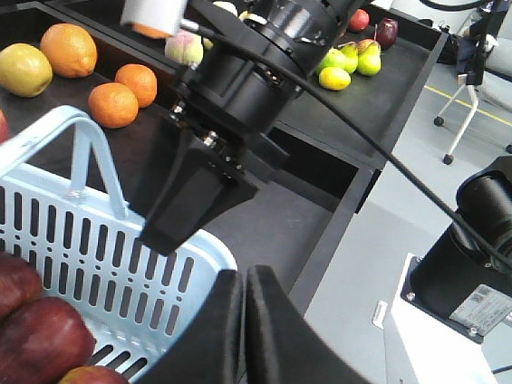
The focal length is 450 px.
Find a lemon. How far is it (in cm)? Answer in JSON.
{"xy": [21, 68], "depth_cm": 70.3}
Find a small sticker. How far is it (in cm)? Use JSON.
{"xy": [484, 309], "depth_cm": 45.9}
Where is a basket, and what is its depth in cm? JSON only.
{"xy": [138, 297], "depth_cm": 45.0}
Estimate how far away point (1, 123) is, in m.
0.58
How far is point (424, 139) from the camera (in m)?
2.89
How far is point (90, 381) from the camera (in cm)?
37.3
